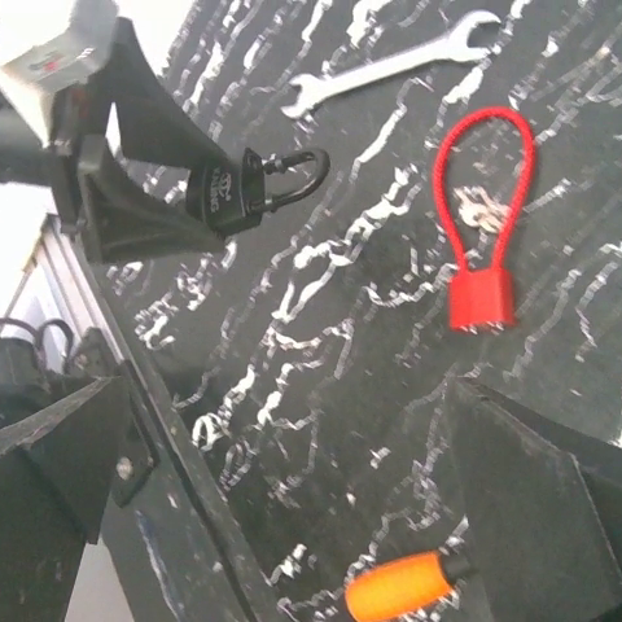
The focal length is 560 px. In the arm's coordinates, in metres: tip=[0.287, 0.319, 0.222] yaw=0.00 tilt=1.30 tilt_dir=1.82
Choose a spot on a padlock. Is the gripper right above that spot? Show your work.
Padlock: pixel (228, 192)
Going straight down, the gripper lands at: (545, 443)
Gap right in the picture ≈ -0.142 m
Gap up in the picture ≈ 0.164 m
Picture right, in the arm's axes = (cos(yaw), sin(yaw)) = (cos(0.00), sin(0.00)) = (1.000, 0.000)
Picture up, in the arm's axes = (-sin(yaw), cos(yaw)) = (0.000, 1.000)
Move = gap right × picture right + gap up × picture up = -0.142 × (1.000, 0.000) + 0.164 × (0.000, 1.000) = (-0.142, 0.164) m
New position = tip + move = (0.287, 0.319) + (-0.142, 0.164) = (0.145, 0.483) m
Distance to move = √((-0.142)² + 0.164²) = 0.217 m
Lined up (within 0.02 m)? 0.217 ≥ 0.02, so no
